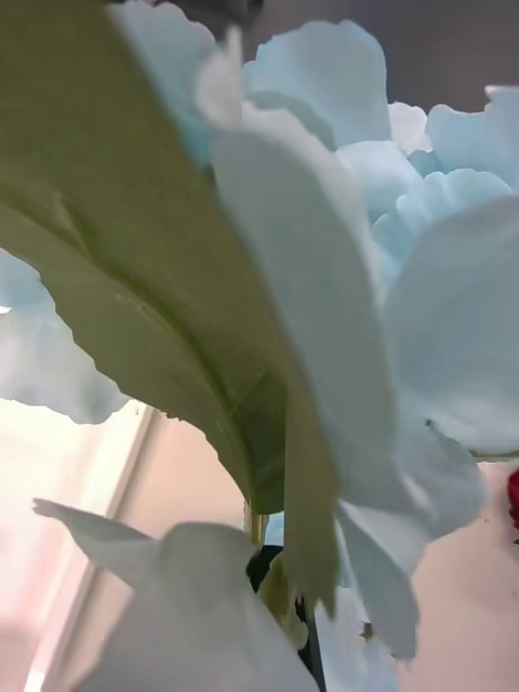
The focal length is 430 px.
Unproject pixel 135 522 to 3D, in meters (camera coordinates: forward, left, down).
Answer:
(0.357, 0.103, 0.150)

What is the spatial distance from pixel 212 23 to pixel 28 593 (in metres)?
1.726

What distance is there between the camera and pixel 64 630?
0.316 meters

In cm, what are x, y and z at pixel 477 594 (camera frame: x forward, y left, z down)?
(39.8, -20.9, 23.6)

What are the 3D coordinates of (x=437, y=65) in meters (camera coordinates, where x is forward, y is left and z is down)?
(1.634, -0.702, -1.097)

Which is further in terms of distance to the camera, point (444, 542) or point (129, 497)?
point (444, 542)

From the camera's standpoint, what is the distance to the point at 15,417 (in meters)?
0.350

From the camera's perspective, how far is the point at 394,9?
165.6cm

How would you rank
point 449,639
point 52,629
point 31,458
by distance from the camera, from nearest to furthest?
1. point 52,629
2. point 31,458
3. point 449,639

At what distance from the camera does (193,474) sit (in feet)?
1.231

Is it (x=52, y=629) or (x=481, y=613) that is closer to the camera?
(x=52, y=629)

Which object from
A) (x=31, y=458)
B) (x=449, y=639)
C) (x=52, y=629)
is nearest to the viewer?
(x=52, y=629)

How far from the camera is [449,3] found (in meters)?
1.730

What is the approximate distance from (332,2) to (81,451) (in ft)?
6.275

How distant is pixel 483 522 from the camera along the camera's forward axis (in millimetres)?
417

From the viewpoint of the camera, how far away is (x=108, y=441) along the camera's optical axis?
0.362m

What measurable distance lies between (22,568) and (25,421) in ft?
0.373

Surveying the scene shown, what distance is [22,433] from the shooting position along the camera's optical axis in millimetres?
348

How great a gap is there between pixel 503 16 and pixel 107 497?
7.834 ft

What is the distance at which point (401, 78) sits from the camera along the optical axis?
5.174 feet

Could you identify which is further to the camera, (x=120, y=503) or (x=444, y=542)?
(x=444, y=542)

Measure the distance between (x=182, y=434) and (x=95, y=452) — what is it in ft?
0.243

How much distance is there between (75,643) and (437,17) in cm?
225.4
